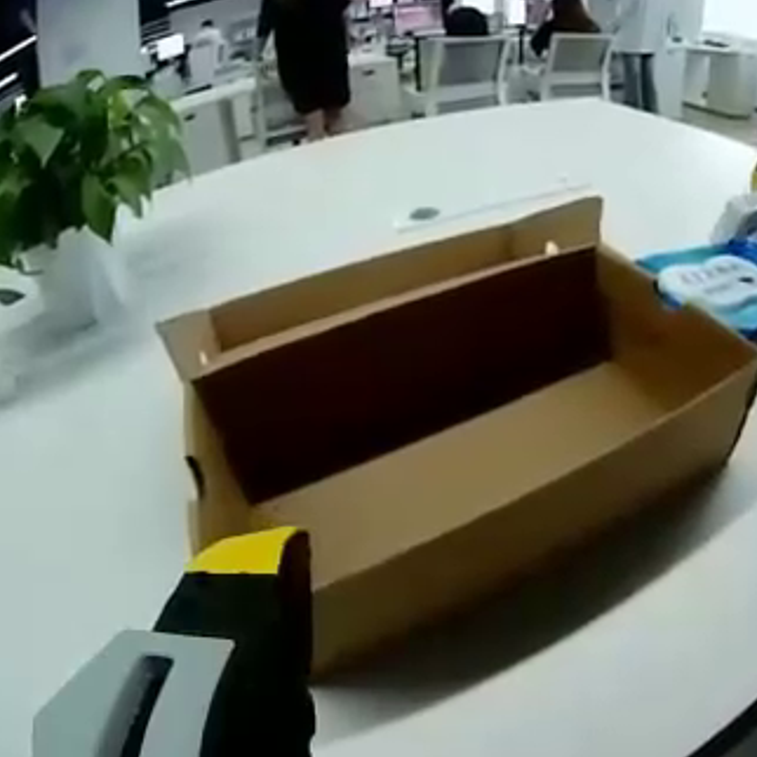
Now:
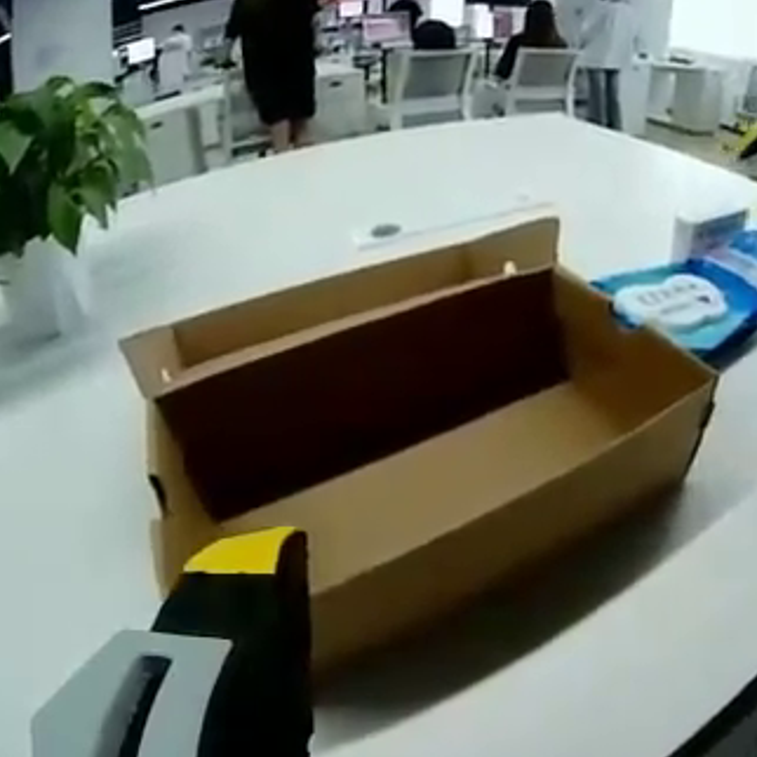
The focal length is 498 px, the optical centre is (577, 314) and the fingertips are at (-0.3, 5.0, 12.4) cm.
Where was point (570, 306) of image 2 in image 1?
[614, 285]
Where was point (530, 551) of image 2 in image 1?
[572, 531]
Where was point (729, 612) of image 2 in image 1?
out of view
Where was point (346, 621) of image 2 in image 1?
[388, 601]
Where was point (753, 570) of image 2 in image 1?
out of view
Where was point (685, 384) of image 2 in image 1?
[731, 363]
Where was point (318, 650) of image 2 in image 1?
[329, 644]
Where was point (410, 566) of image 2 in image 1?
[449, 545]
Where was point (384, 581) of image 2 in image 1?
[418, 563]
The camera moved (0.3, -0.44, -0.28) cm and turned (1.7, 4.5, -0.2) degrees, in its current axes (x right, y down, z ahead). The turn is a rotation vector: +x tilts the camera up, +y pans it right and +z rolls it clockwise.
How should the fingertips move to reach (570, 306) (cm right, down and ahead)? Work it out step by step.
In image 1: (614, 285)
Lens distortion: small
Corrected for the turn = (614, 285) rotated by (-1.7, -4.5, 0.2) degrees = (575, 300)
Parallax in y = 300 - 306 = -6 px, too small to triangulate
Depth ≈ 35.1 cm
Right of the camera = (x - centre x) × depth / focal length = (570 - 577) × 35.1 / 498 = -0.5 cm
Down from the camera = (y - centre y) × depth / focal length = (306 - 314) × 35.1 / 498 = -0.6 cm
From the fingertips = (right, down, depth) - fingertips = (-0.5, -0.6, 35.1) - (-0.3, 5.0, 12.4) = (-0.2, -5.6, 22.7) cm
If I closed now, would that point be between the fingertips? no
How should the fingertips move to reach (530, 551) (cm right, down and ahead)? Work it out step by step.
In image 1: (572, 531)
Lens distortion: too large to triangulate
Depth ≈ 21.8 cm
Right of the camera ≈ -2.3 cm
Down from the camera ≈ 11.3 cm
From the fingertips = (right, down, depth) - fingertips = (-2.3, 11.3, 21.8) - (-0.3, 5.0, 12.4) = (-2.0, 6.3, 9.4) cm
If I closed now, would that point be between the fingertips? no
